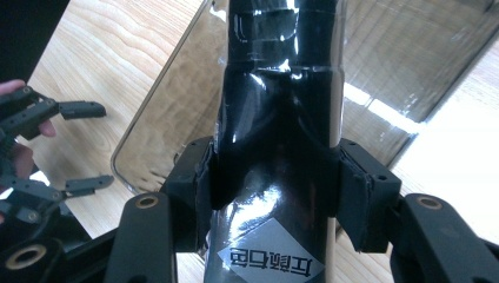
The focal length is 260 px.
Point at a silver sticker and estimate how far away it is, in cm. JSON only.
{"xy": [265, 256], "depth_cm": 7.8}
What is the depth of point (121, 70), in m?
0.296
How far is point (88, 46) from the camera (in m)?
0.318
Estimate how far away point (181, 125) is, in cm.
24.1
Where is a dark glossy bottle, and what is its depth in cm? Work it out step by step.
Pixel: (274, 193)
Endpoints: (215, 137), (337, 146)
Size in pixels = sqrt((337 - 215)^2 + (146 - 137)^2) = 122 px
Actual size ≈ 4.0 cm
Depth = focal length * actual size / size in pixels = 260 * 4.0 / 122 = 8.5 cm
